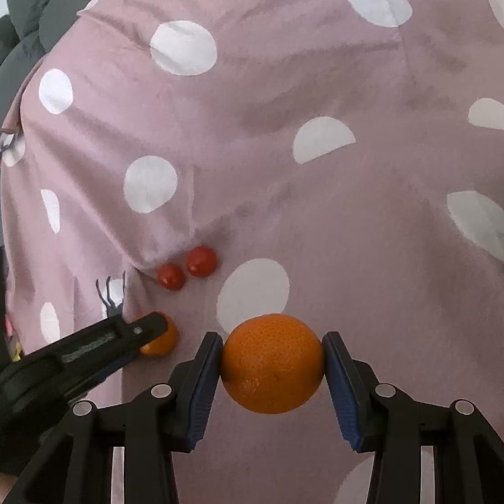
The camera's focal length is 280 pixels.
[request] Does the orange fruit at pixel (272, 357) stretch wider than 9 cm?
[reply] No.
[request] Find the depth of the orange fruit at pixel (272, 357). [cm] Tell me briefly.
[reply] 9.3 cm.
